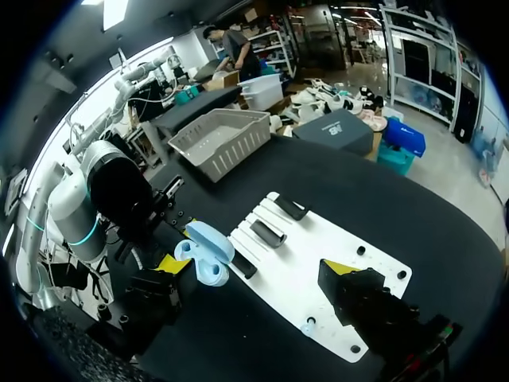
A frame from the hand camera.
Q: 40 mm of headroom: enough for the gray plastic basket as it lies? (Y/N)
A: N.
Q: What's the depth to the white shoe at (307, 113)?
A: About 782 mm.
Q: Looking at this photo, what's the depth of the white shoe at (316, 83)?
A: About 949 mm.
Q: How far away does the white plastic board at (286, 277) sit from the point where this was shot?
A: About 223 mm.
